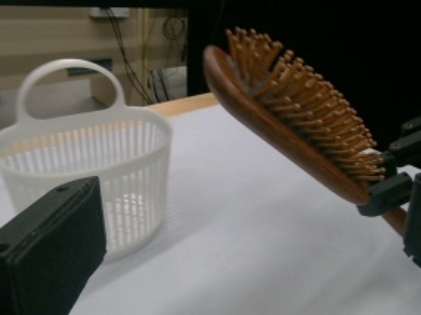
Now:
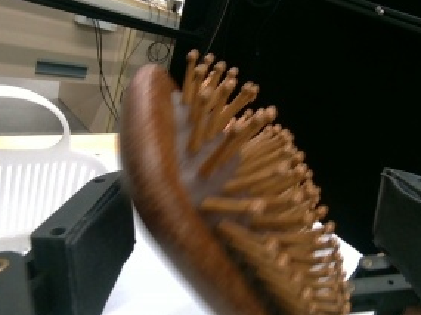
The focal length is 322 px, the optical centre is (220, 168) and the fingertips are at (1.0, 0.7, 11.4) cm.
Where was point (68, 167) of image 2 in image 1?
[128, 124]
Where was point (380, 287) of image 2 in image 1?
[420, 137]
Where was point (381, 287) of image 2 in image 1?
out of view
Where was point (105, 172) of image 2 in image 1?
[160, 120]
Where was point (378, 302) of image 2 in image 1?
out of view
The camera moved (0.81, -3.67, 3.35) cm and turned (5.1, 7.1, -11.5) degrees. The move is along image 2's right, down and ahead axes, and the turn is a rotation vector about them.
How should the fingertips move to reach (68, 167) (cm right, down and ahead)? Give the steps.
Same point in image 1: (128, 124)
Lens distortion: small
Without the rotation = (128, 124) rotated by (-5.1, -7.1, 11.5) degrees = (93, 129)
Parallax in y = 129 - 167 = -38 px
Pixels from centre = 129 - 168 = -39 px
Depth = (focal length × move down - pixels from centre × move ahead) / parallax = (322 × (-3.67) - (-39) × 3.35) / (-38) = (-1181.74 - (-130.65)) / (-38) = -1051.09 / (-38) = 27.7 cm
Right of the camera = (x - centre x) × depth / focal length = (68 - 220) × 27.7 / 322 = -13.1 cm
Down from the camera = (y - centre y) × depth / focal length = (167 - 168) × 27.7 / 322 = -0.1 cm
From the fingertips = (right, down, depth) - fingertips = (-13.1, -0.1, 27.7) - (1.0, 0.7, 11.4) = (-14.1, -0.8, 16.3) cm
Would the fingertips close on that exact spot? no
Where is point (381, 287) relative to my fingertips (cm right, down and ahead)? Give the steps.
Same point in image 1: out of view, so can't triangulate
Depth by eye ≈ 17.5 cm
Right of the camera = (x - centre x) × depth / focal length = (381 - 220) × 17.5 / 322 = 8.8 cm
Down from the camera = (y - centre y) × depth / focal length = (287 - 168) × 17.5 / 322 = 6.5 cm
From the fingertips = (right, down, depth) - fingertips = (8.8, 6.5, 17.5) - (1.0, 0.7, 11.4) = (7.8, 5.8, 6.1) cm
Would the fingertips close on that exact spot? no
